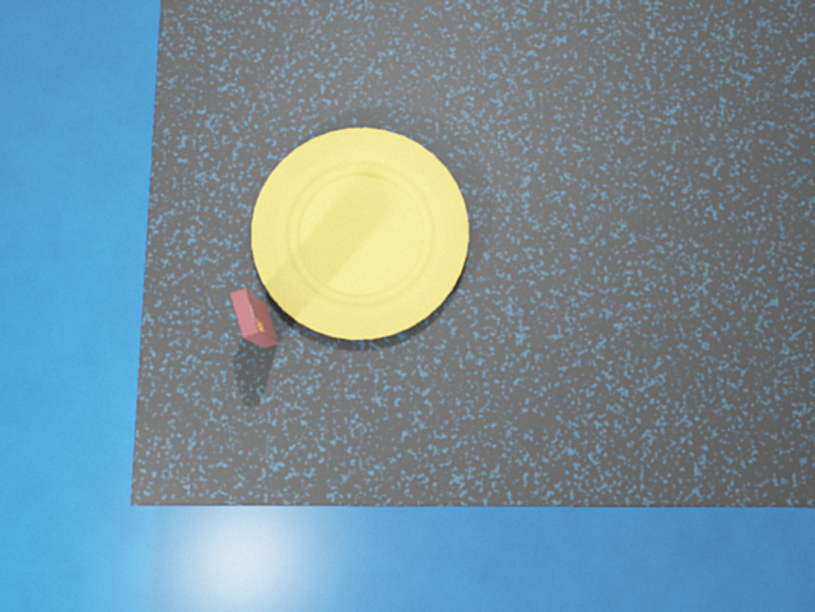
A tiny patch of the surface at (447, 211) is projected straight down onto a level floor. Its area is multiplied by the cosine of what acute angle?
11°
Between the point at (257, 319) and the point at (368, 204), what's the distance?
14 cm
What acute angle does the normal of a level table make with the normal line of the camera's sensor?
9°
